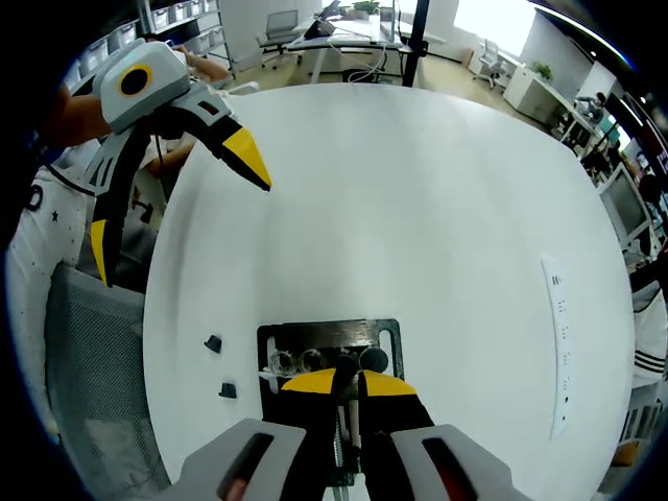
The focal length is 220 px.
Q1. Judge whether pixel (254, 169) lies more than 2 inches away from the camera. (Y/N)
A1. Y

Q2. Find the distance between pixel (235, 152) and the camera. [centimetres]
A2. 11.8 centimetres

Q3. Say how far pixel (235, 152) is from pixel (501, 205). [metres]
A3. 0.349 metres

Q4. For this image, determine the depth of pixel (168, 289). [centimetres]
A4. 21.6 centimetres

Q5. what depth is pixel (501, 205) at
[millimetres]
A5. 270 millimetres

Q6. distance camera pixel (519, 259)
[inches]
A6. 9.4 inches

